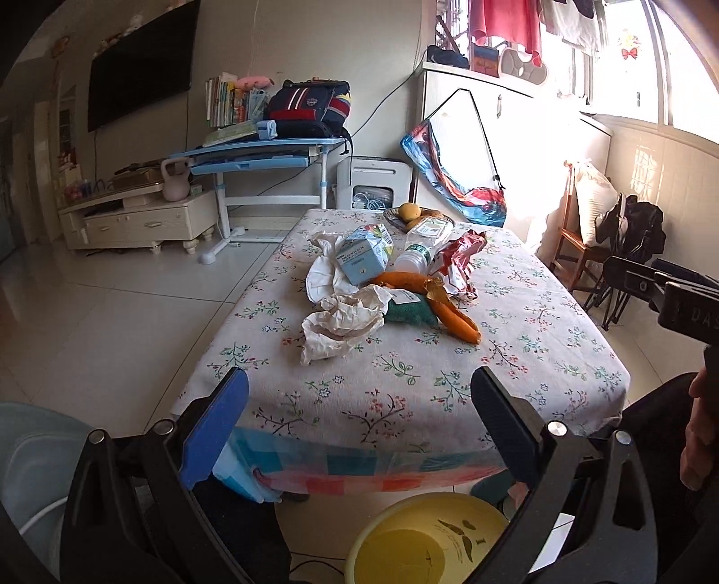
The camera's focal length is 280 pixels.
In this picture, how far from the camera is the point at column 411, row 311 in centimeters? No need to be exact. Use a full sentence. Along the camera's viewing axis, the point at column 411, row 311 is 29 centimetres out.
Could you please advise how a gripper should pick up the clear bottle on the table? Grip it gently around its sides so that the thin plastic isn't crushed.
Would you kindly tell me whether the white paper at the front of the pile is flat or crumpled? The white paper is crumpled.
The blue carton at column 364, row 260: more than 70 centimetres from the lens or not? no
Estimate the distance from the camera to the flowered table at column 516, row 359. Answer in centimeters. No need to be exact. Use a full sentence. Looking through the camera, the flowered table at column 516, row 359 is about 25 centimetres away.
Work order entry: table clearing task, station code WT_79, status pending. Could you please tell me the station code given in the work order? The station code is WT_79.
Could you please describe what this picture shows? It shows a home interior seen from a gripper, with a cloth-covered table holding a pile of crumpled paper, packaging, a bottle and orange-coloured peel-like pieces, and furniture and a wall-mounted screen behind it.
